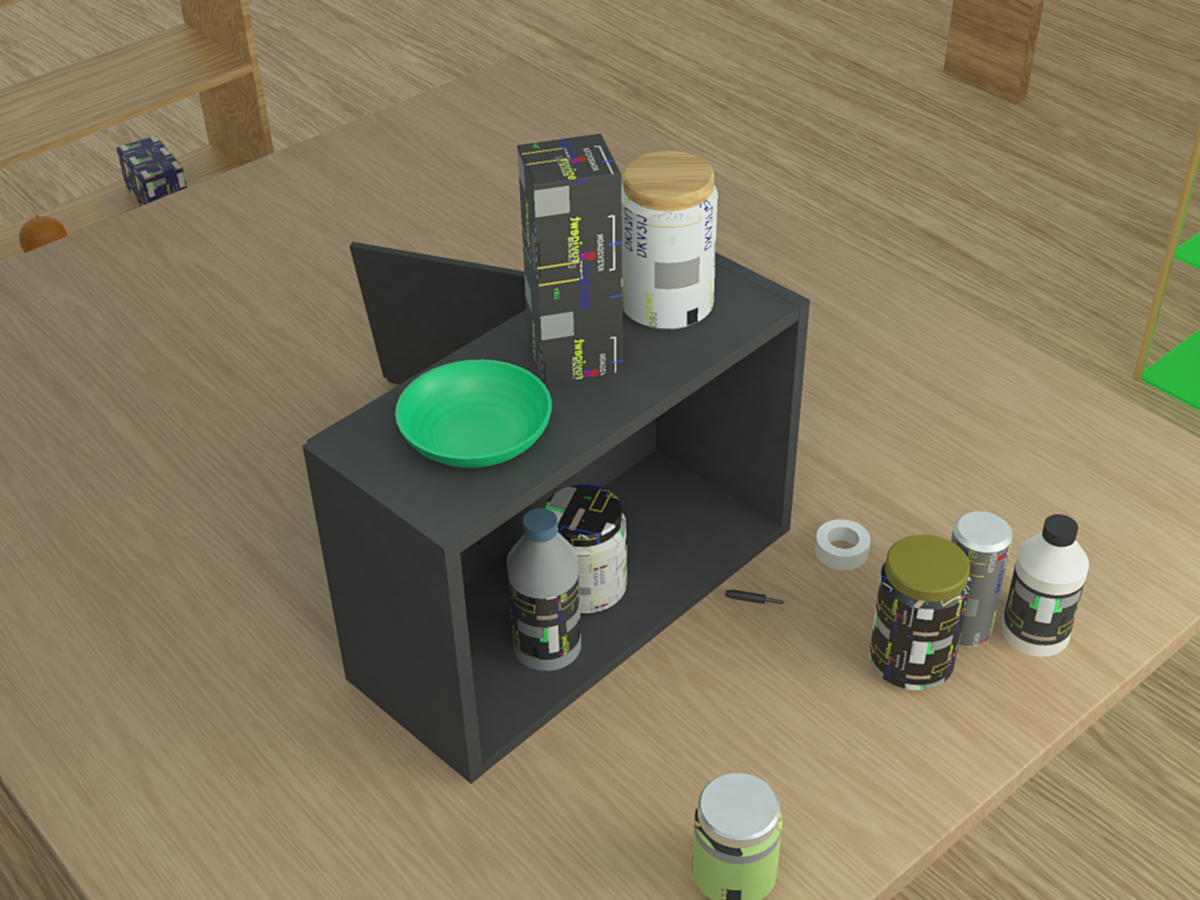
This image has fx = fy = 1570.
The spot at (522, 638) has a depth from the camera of 5 feet.
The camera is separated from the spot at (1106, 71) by 12 feet.
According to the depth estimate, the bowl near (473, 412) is 4 feet from the camera.
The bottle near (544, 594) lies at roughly 5 feet from the camera.
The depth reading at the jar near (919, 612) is 5 feet.
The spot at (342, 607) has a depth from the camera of 5 feet.
